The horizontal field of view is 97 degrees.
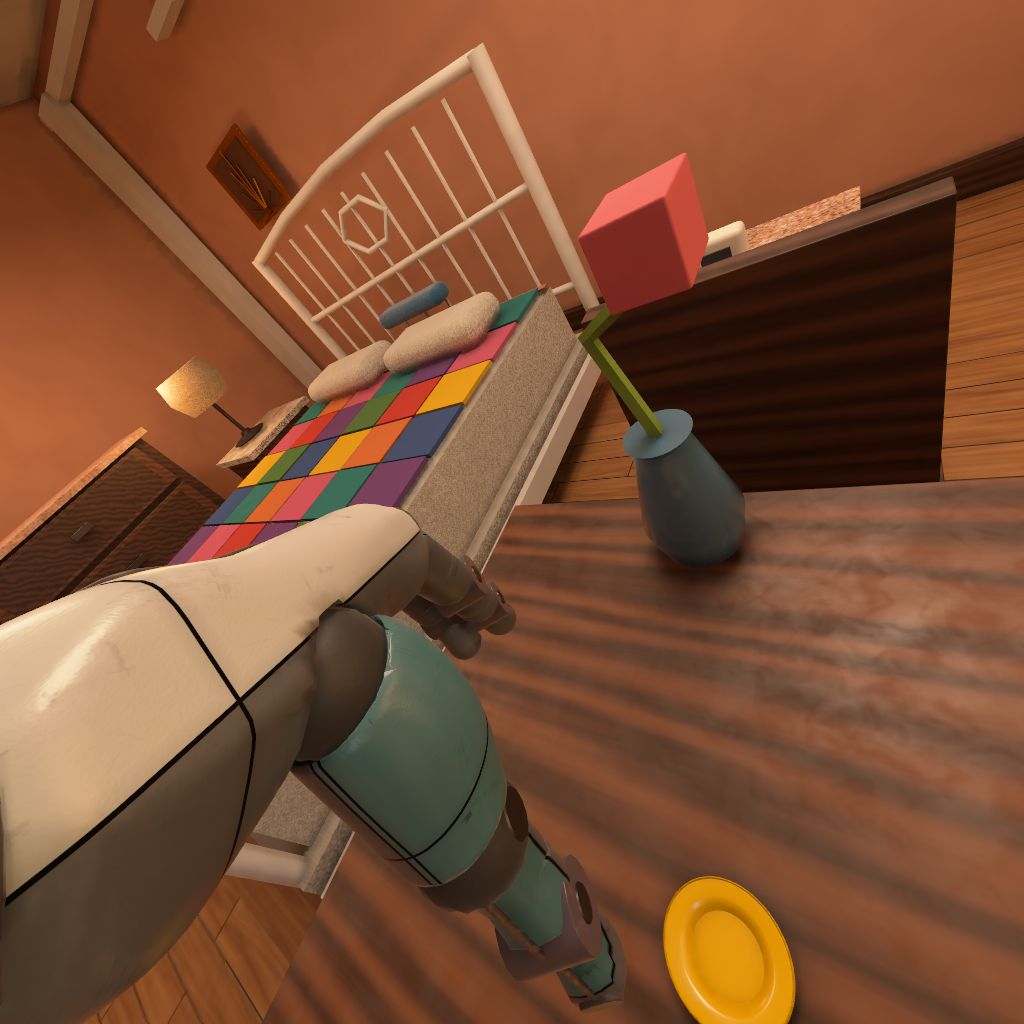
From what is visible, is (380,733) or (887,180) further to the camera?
(887,180)

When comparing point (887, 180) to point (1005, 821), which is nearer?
point (1005, 821)

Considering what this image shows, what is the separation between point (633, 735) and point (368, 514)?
0.439m

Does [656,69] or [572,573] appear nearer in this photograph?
[572,573]

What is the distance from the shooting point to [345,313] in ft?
12.531

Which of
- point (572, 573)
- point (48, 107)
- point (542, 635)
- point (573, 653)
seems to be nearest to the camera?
point (573, 653)

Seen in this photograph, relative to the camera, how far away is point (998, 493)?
43.6cm

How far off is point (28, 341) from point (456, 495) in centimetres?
390.1

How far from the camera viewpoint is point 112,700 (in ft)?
0.187

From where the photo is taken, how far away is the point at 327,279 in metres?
3.598

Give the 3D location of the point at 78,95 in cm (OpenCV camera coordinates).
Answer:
(-302.0, -290.2, 314.8)

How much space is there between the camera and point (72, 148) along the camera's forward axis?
333.7cm

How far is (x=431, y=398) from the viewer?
1782mm

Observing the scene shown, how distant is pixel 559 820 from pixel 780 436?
0.667m

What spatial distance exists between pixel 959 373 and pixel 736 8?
63.87 inches

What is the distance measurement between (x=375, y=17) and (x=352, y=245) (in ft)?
3.336

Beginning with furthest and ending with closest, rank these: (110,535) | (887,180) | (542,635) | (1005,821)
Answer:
(110,535) → (887,180) → (542,635) → (1005,821)

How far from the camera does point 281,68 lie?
250.7cm

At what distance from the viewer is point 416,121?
2.455m

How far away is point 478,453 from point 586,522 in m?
0.948

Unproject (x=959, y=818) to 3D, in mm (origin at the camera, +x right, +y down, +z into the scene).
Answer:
(316, 216, 319)

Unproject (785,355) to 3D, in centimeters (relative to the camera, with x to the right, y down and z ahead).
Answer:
(39.3, -22.5, 64.9)

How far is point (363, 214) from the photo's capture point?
3021 mm
